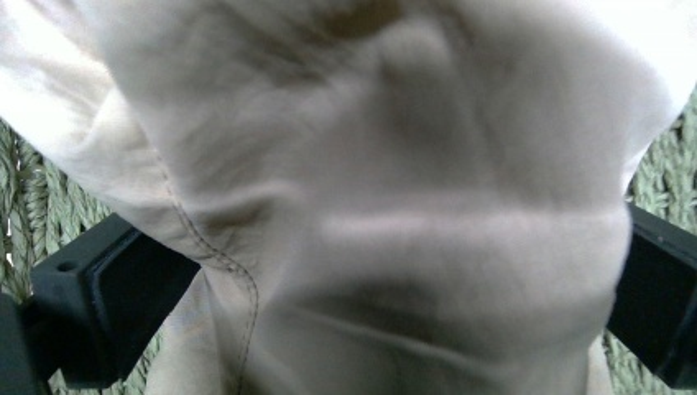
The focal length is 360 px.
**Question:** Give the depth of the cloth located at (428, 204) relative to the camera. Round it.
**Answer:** 6cm

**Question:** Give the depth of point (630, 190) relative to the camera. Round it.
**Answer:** 12cm

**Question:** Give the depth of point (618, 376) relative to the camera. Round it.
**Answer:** 12cm

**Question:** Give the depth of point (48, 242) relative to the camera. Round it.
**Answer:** 12cm

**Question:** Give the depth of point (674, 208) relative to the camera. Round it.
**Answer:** 12cm

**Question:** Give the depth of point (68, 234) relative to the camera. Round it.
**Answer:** 12cm

